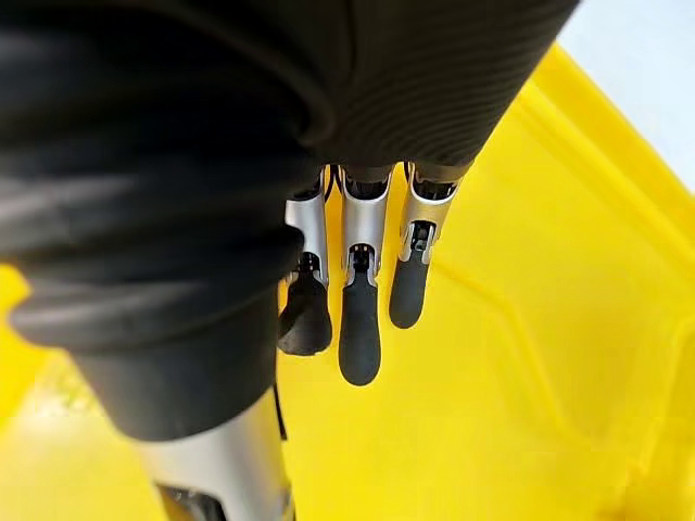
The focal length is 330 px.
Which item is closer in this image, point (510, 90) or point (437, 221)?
point (510, 90)

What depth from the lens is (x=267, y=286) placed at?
2.55 inches

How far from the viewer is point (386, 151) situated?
8.0 centimetres

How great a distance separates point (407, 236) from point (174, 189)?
102 mm

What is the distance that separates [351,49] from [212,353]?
57 mm

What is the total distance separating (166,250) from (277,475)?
6.2cm

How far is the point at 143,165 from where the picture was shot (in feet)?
0.147

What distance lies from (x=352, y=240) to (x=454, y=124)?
64 millimetres

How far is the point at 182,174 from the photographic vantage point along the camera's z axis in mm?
47

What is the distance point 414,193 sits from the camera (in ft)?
0.407

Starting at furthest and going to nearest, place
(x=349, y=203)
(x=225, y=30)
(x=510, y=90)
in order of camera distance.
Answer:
(x=349, y=203), (x=510, y=90), (x=225, y=30)

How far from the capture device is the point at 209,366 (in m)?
0.061

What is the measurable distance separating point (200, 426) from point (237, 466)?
0.014 meters

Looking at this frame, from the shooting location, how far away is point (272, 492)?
78mm

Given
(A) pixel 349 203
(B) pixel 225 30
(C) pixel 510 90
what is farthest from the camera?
(A) pixel 349 203

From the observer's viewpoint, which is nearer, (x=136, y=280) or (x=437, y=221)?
(x=136, y=280)

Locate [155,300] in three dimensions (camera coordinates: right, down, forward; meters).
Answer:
(-0.029, 0.004, 0.053)

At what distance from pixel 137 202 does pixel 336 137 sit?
0.140ft

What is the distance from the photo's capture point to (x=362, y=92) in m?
0.060

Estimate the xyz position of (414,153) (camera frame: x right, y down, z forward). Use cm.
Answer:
(1.9, -3.0, 8.2)

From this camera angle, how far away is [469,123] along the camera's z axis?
7.3cm

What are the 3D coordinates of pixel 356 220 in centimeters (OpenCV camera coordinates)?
(0.7, -2.0, 12.5)
